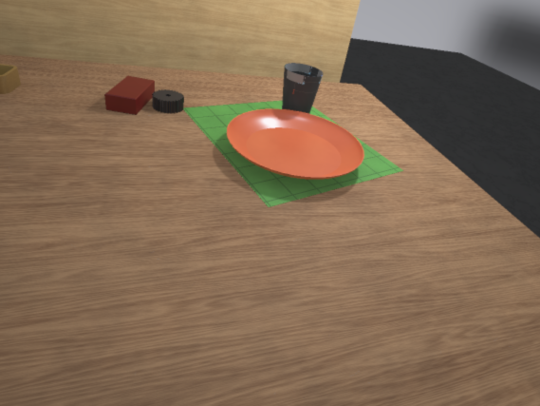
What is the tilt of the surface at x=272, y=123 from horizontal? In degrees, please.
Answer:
About 26 degrees
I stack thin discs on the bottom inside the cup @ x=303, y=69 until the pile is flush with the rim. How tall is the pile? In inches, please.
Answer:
About 3.5 inches
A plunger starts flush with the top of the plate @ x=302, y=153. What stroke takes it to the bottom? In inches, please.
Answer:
About 0.8 inches
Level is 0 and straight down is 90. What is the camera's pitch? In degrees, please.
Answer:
About 37 degrees
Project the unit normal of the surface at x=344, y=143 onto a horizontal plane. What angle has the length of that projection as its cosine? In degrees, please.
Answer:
About 58 degrees
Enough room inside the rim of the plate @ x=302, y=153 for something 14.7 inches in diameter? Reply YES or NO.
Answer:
NO
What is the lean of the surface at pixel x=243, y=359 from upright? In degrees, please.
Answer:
About 90 degrees
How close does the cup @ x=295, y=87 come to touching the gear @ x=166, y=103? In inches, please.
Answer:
About 7.0 inches
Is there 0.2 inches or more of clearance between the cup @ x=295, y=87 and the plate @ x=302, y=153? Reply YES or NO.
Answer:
YES
